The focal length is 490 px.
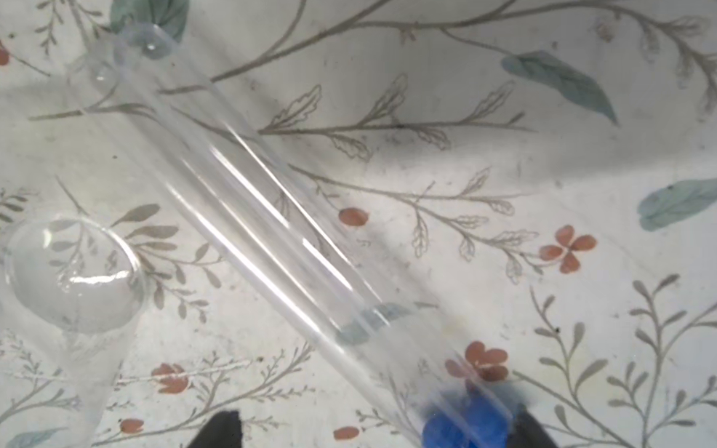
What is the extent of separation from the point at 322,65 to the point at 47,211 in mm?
85

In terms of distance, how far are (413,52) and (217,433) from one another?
8.6cm

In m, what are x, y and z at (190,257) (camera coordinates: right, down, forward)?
(-0.048, 0.008, 0.144)

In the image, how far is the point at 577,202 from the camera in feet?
0.439

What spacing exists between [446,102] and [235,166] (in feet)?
0.188

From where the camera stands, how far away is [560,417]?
171 millimetres

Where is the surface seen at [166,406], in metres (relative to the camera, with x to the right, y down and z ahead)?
(-0.062, 0.055, 0.170)

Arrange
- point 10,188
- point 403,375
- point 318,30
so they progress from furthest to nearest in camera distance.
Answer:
point 403,375 > point 10,188 > point 318,30

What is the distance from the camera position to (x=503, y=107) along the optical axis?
4.78 inches

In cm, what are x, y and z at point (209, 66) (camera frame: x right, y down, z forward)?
(-3.7, -3.7, 11.8)

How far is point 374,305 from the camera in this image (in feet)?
0.493

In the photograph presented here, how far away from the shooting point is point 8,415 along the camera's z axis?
17.3 centimetres

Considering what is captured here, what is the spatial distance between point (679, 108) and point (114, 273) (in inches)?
6.32

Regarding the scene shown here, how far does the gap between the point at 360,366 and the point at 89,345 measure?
84 mm

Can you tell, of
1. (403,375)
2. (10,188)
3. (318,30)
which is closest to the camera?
(318,30)

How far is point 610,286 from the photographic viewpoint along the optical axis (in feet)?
0.481

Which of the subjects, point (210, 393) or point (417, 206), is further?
point (210, 393)

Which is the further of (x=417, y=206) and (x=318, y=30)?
(x=417, y=206)

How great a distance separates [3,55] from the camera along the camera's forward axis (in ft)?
0.385

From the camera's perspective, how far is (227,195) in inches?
5.28

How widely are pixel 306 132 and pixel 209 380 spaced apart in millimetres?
86

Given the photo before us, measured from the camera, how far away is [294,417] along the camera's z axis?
172mm
